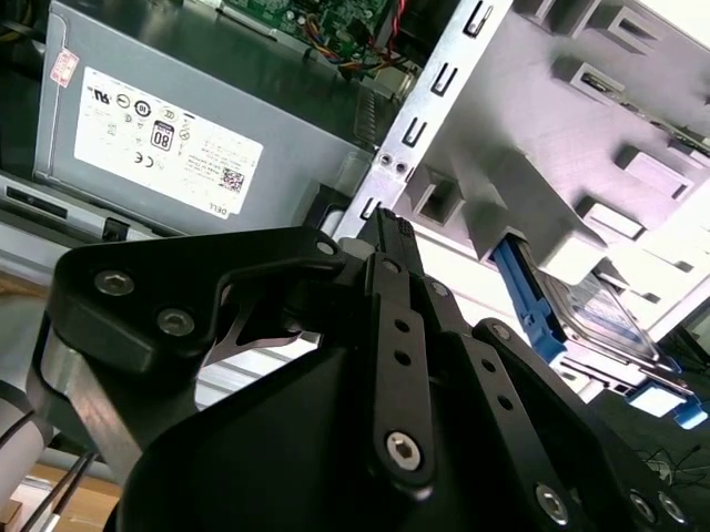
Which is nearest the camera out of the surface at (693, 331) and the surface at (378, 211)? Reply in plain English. For the surface at (693, 331) versus the surface at (378, 211), closer to the camera is the surface at (378, 211).
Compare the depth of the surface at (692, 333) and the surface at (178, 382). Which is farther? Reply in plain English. In this photo, of the surface at (692, 333) and the surface at (178, 382), the more distant one is the surface at (692, 333).
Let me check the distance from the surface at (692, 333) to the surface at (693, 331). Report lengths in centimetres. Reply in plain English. The segment joining the surface at (692, 333) and the surface at (693, 331) has a length of 0.6 centimetres.
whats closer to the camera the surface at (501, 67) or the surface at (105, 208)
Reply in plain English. Looking at the surface at (501, 67) and the surface at (105, 208), the camera sits closer to the surface at (105, 208).
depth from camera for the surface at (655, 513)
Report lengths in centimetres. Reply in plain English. From the viewpoint of this photo, the surface at (655, 513) is 7.5 centimetres away.
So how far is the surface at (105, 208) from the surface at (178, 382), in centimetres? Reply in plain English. Going straight from the surface at (105, 208) to the surface at (178, 382) covers 16.8 centimetres.
